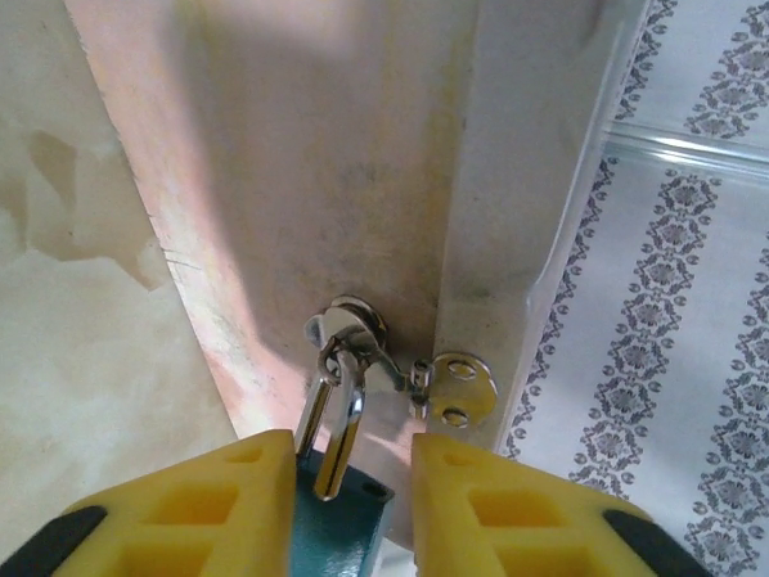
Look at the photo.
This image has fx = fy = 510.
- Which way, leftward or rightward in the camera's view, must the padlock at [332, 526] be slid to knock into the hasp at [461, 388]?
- Rightward
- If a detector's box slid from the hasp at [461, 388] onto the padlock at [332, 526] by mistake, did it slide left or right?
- Left
